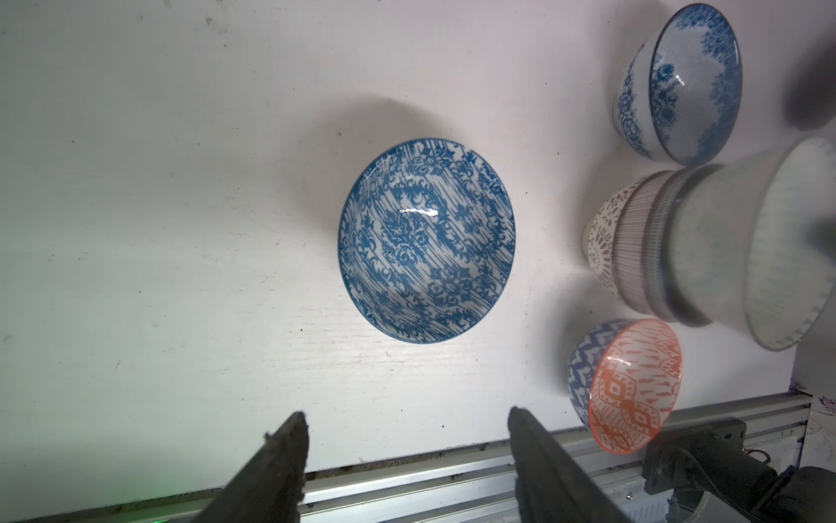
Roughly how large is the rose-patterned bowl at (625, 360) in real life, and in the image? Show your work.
Physical span ≈ 12.0 cm
Edge pixels: (624, 319), (626, 453)
Apparent span = √((626 − 624)² + (453 − 319)²) = 134 px
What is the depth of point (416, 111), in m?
0.22
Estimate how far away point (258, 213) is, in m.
0.20
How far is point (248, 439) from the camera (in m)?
0.21
